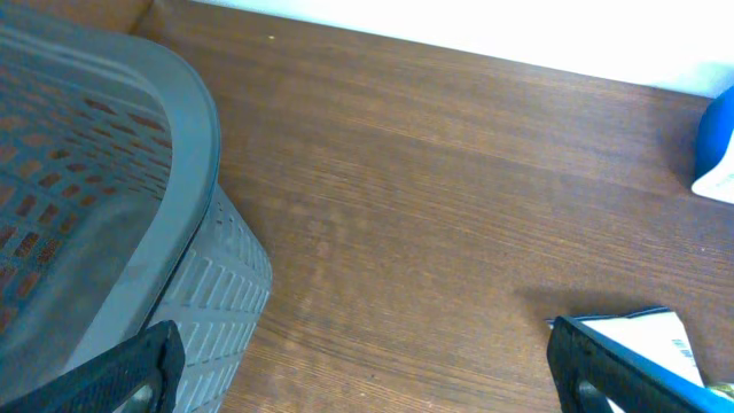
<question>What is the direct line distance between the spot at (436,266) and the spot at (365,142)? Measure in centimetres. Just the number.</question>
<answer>17.8</answer>
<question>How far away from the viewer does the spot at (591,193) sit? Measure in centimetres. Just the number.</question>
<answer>43.5</answer>
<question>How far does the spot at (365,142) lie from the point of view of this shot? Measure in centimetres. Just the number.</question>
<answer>47.4</answer>
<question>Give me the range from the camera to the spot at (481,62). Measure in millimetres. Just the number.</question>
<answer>507</answer>
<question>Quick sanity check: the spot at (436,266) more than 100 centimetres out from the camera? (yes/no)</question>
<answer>no</answer>
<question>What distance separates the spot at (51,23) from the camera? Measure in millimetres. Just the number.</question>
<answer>176</answer>
